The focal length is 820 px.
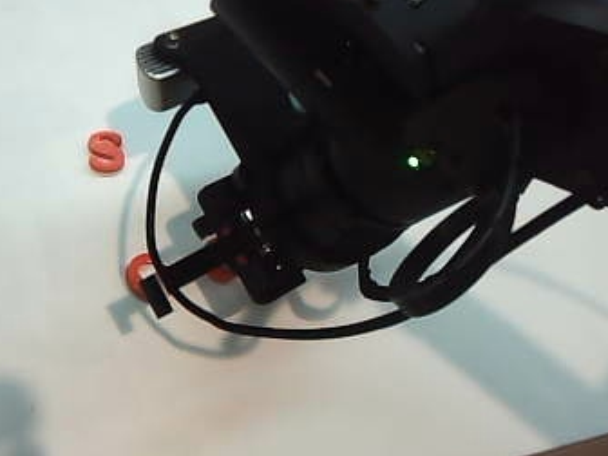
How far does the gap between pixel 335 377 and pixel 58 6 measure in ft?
0.875

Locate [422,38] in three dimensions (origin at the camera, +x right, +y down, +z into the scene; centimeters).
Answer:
(3.6, -5.7, 25.0)

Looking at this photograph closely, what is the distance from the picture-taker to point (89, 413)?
16.27 inches

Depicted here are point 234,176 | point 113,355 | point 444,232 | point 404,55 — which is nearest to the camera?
point 404,55

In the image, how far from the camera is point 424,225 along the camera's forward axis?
487 mm

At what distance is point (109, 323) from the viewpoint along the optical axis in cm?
42.9

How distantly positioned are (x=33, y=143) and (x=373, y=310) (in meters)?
0.212

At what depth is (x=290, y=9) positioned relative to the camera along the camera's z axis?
25.8 centimetres

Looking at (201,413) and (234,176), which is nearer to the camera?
(234,176)

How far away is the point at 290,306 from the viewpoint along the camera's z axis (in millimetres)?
456

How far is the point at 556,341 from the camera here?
493 millimetres

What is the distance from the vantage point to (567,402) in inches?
19.00

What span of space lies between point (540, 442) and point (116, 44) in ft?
1.091

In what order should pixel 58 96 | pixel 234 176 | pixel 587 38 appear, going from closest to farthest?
pixel 587 38 → pixel 234 176 → pixel 58 96

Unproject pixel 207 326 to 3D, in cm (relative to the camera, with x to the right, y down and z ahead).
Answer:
(-5.2, 5.3, 44.2)

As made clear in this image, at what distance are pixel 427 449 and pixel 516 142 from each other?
0.266m

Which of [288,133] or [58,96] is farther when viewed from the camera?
[58,96]

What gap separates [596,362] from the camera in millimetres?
495

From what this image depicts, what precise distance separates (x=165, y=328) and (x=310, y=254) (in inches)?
4.86

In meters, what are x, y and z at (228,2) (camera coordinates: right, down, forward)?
(-0.025, -0.074, 0.267)

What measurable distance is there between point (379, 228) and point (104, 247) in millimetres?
185

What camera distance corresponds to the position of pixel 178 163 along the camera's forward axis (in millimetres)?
465

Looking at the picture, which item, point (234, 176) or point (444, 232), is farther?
point (234, 176)
